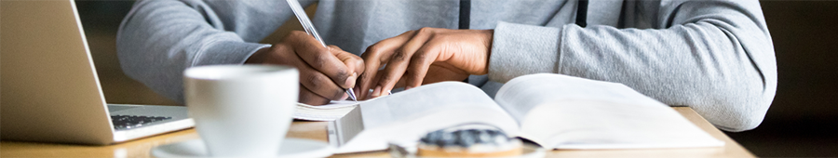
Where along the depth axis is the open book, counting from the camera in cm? Around 62.3 centimeters.
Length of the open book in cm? My estimate is 39.0 centimeters.
